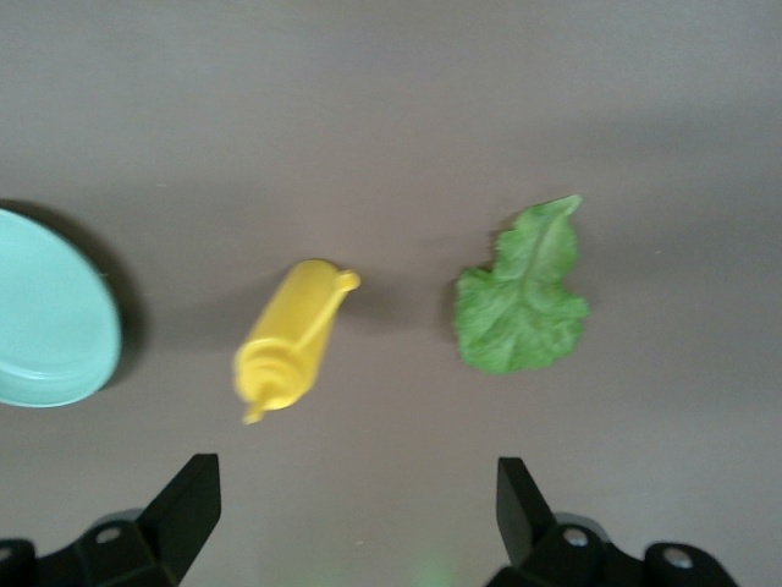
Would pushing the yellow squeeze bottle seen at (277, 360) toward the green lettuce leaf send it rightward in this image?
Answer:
yes
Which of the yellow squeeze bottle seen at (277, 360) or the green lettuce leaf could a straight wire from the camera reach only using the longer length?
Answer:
the green lettuce leaf
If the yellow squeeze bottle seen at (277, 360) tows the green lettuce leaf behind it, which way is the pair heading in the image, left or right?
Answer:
left
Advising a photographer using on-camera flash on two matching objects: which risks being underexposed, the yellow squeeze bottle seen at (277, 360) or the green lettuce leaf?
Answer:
the green lettuce leaf
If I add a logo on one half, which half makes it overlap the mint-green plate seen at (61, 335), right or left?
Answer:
left
